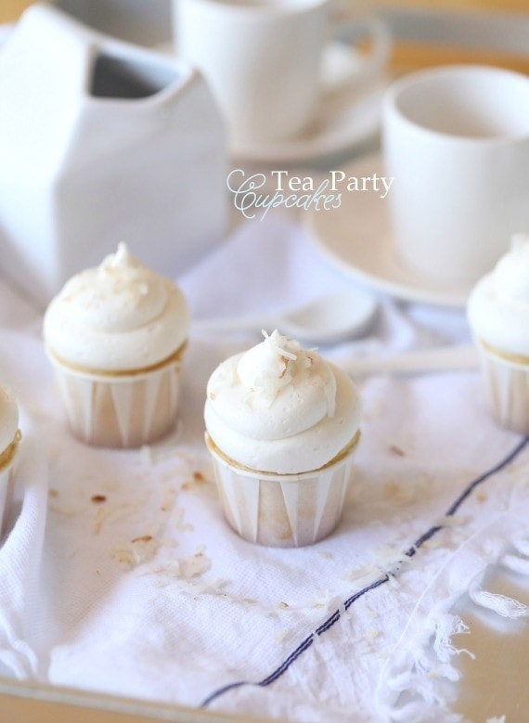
Straight-line distance, the teacup handle near [375, 53] to the white spoon handle near [416, 361]? In inches, please.
7.7

So is the spot at pixel [344, 327] further from the camera than 10 inches, would you say?
yes

Need to know the nearer one: the teacup handle near [375, 53] or the cupcake near [282, 442].
cupcake

